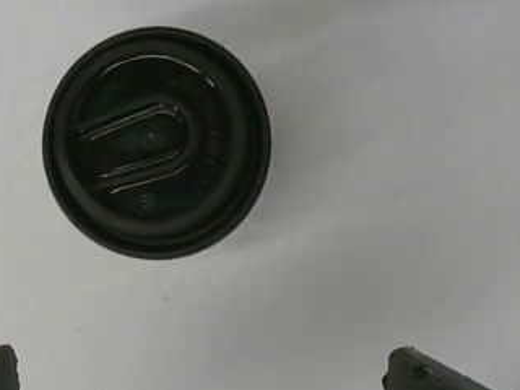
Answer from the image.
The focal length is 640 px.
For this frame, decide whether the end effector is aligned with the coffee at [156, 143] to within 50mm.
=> yep
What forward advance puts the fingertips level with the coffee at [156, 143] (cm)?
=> 10.9cm
